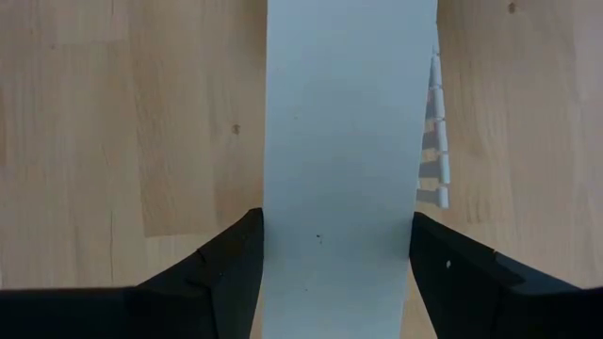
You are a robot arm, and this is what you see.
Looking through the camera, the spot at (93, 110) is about 17.7cm away.
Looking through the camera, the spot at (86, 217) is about 17.7cm away.
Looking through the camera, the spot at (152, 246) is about 17.7cm away.
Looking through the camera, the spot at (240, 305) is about 7.7cm away.
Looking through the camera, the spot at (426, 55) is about 9.3cm away.
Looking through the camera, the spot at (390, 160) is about 10.0cm away.
